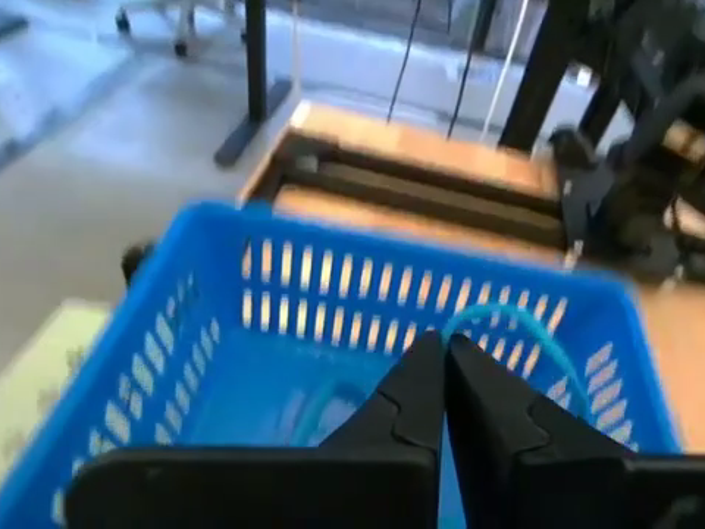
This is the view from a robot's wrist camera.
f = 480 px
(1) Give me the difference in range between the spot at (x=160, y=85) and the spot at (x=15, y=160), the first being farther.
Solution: 0.35 metres
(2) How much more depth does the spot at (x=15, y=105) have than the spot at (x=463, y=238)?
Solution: 1.16 metres
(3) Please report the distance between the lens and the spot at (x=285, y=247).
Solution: 0.16 metres
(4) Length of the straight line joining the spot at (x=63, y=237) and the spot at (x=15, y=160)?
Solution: 0.37 metres
